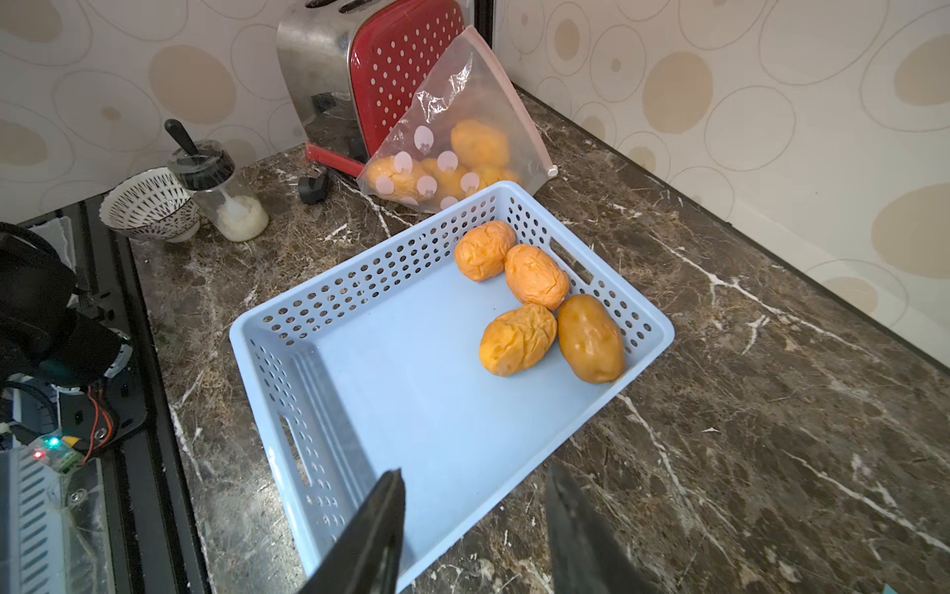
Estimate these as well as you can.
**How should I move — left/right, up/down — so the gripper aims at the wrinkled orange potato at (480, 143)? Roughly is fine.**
right 0cm; up 6cm

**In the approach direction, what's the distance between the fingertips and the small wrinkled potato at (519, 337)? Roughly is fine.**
22cm

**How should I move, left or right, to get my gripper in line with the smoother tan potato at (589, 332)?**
right

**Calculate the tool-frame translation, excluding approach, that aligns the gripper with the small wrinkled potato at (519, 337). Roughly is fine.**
right 4cm; down 10cm

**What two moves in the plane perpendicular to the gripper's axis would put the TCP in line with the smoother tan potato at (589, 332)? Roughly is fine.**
right 11cm; down 9cm

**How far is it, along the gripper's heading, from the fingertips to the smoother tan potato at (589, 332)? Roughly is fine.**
22cm

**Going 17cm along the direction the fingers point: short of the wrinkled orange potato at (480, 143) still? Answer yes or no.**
yes

